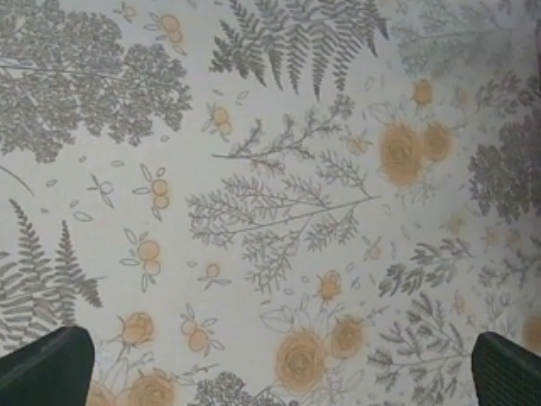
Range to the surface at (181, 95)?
39.4 cm.
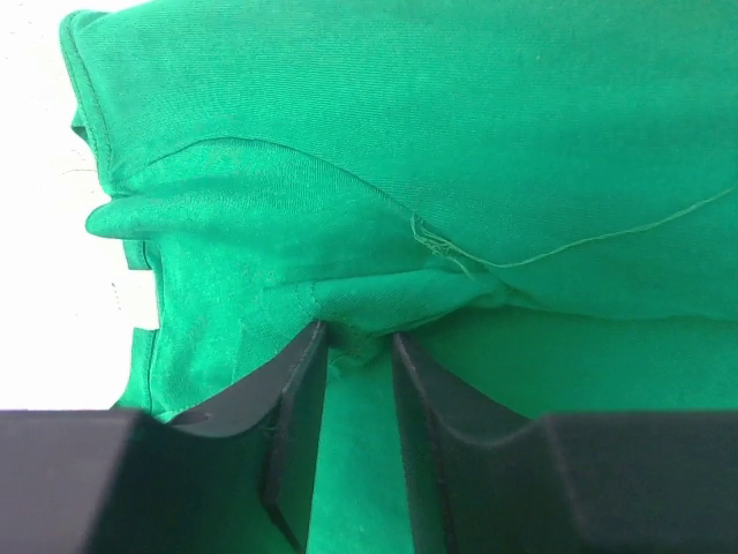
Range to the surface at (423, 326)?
14.3 cm.
